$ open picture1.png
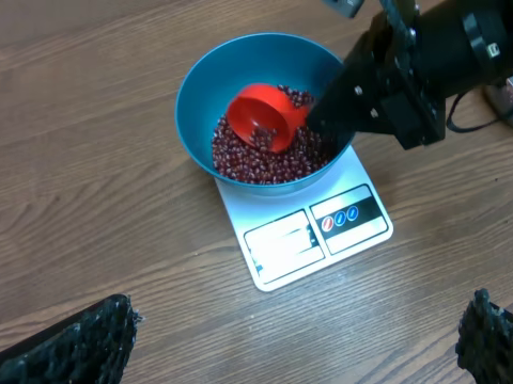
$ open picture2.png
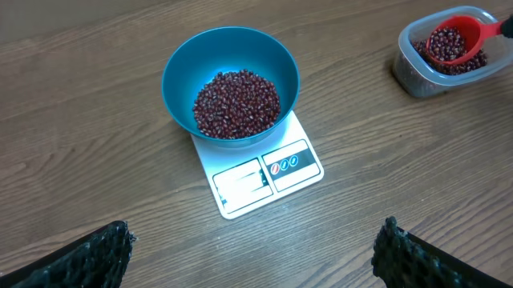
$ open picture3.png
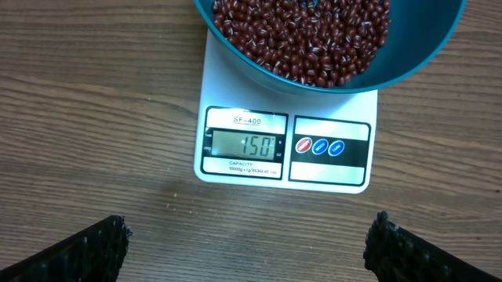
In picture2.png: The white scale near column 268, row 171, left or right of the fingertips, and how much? That's 15 mm right.
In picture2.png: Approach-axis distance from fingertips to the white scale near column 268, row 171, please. 234 mm ahead.
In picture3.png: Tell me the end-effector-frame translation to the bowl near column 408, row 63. It's 93 mm right, 48 mm up and 85 mm forward.
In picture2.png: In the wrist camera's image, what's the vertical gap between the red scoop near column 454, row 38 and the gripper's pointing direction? Roughly 46 mm up.
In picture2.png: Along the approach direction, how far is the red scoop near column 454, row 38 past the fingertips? The red scoop near column 454, row 38 is 338 mm ahead.
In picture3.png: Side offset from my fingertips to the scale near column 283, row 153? 27 mm right or so.
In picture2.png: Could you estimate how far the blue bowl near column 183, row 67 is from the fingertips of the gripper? About 301 mm.
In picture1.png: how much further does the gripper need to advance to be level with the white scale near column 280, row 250 216 mm along the approach axis.
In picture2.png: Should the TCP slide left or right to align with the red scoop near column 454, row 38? That's right.
